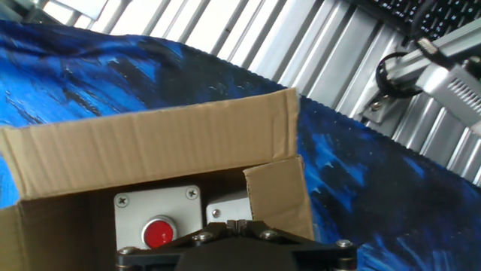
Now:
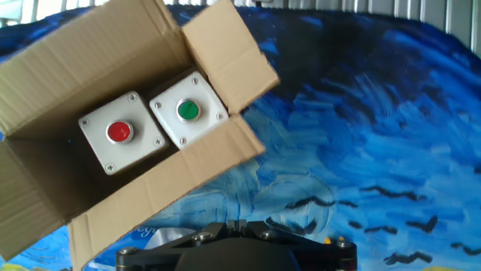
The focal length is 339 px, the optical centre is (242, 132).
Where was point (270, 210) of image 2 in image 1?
out of view
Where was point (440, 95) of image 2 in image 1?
out of view
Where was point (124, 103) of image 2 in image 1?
[179, 197]
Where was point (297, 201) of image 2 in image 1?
out of view
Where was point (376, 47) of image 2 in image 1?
[468, 227]
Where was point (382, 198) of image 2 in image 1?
out of view
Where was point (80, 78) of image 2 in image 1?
[150, 170]
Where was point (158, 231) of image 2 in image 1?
out of view
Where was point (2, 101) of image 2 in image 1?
[39, 162]
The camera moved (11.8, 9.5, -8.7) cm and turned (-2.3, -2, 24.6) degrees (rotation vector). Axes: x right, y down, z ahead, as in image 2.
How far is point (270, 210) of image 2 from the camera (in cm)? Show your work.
Same point in image 1: out of view, so can't triangulate
Depth by eye ~ 48.0 cm
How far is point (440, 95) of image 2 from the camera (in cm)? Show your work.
Same point in image 1: out of view, so can't triangulate
Depth by eye ~ 49.7 cm
